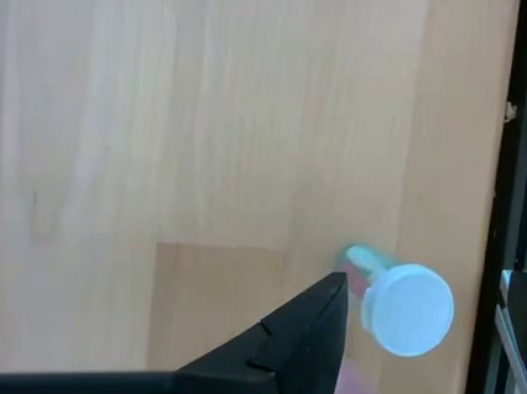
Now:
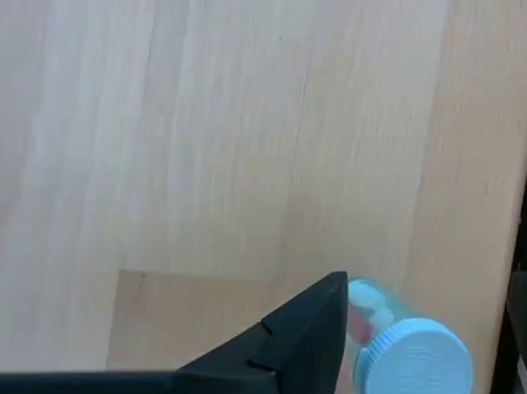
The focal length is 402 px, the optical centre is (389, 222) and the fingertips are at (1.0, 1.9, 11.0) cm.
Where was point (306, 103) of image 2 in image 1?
[308, 98]
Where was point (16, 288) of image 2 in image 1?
[74, 263]
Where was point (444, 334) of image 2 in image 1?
[428, 276]
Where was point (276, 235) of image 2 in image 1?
[287, 210]
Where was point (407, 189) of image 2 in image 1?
[396, 169]
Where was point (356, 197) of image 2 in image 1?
[354, 176]
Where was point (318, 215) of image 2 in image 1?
[322, 193]
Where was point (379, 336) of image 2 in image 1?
[378, 282]
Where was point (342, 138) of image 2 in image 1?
[339, 128]
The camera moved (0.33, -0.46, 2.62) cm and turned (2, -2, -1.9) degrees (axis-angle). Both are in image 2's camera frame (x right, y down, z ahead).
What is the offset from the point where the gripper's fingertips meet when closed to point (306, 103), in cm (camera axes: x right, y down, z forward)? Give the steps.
Same point in image 1: (308, 98)
Lens distortion: small
Corrected for the turn = (308, 98) rotated by (-2, 2, 1.9) degrees = (327, 112)
Parallax in x = 327 - 306 = 21 px
Pixels from centre = 327 - 389 = -62 px
Depth = (focal length * move right - pixels from centre * move ahead) / parallax = (402 * 0.33 - (-62) * 2.62) / 21 = (132.66 - (-162.44)) / 21 = 295.1 / 21 = 14.1 cm
Right of the camera = (x - centre x) * depth / focal length = (306 - 389) * 14.1 / 402 = -2.9 cm
Down from the camera = (y - centre y) * depth / focal length = (103 - 222) * 14.1 / 402 = -4.2 cm
Offset = (right, down, depth) - fingertips = (-2.9, -4.2, 14.1) - (1.0, 1.9, 11.0) = (-3.9, -6.1, 3.1) cm
Between the fingers? no
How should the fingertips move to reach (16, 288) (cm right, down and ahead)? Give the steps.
Same point in image 1: (74, 263)
Lens distortion: small
Corrected for the turn = (74, 263) rotated by (-2, 2, 1.9) degrees = (94, 266)
Parallax in x = 94 - 16 = 78 px
Pixels from centre = 94 - 389 = -295 px
Depth = (focal length * move right - pixels from centre * move ahead) / parallax = (402 * 0.33 - (-295) * 2.62) / 78 = (132.66 - (-772.9)) / 78 = 905.56 / 78 = 11.6 cm
Right of the camera = (x - centre x) * depth / focal length = (16 - 389) * 11.6 / 402 = -10.8 cm
Down from the camera = (y - centre y) * depth / focal length = (288 - 222) * 11.6 / 402 = 1.9 cm
Offset = (right, down, depth) - fingertips = (-10.8, 1.9, 11.6) - (1.0, 1.9, 11.0) = (-11.8, 0.0, 0.6) cm
Between the fingers? no
